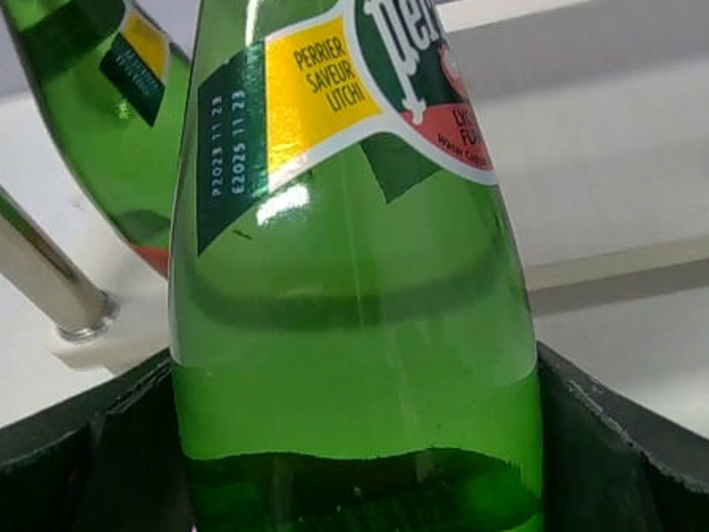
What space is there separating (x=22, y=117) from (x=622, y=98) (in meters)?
0.555

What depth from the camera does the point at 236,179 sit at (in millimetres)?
90

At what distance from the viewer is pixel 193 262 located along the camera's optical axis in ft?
0.310

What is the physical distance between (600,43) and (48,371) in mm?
378

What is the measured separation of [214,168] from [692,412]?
25.2cm

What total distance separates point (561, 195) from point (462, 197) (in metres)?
0.201

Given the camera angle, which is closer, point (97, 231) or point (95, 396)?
point (95, 396)

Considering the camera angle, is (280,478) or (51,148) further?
(51,148)

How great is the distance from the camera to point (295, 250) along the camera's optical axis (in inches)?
3.43

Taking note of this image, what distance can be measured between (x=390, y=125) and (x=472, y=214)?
0.018m

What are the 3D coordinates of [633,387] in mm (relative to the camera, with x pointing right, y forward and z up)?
(129, 276, -56)

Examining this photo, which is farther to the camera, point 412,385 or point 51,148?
point 51,148

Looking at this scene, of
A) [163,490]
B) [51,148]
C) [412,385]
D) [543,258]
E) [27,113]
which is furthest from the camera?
[27,113]

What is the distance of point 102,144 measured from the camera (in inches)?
8.99

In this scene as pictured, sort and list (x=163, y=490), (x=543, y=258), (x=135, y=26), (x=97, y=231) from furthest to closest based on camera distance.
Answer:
(x=97, y=231) → (x=543, y=258) → (x=135, y=26) → (x=163, y=490)

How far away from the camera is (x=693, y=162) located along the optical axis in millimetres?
267

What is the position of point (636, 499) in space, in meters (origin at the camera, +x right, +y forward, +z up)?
(0.035, 0.074, -0.029)

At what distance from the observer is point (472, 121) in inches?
4.00

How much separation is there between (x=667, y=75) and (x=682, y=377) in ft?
0.506

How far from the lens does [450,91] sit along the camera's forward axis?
9.7cm

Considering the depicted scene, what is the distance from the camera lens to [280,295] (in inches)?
3.45

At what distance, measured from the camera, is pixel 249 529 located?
9.2 centimetres

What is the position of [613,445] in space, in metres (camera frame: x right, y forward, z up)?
(0.036, 0.083, -0.025)
